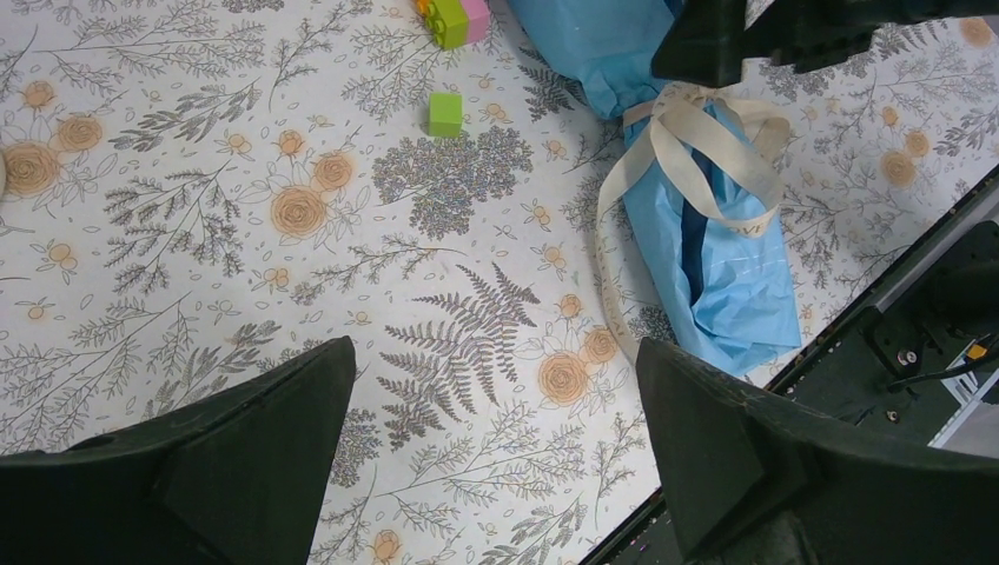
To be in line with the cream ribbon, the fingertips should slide 0.133 metres to the right.
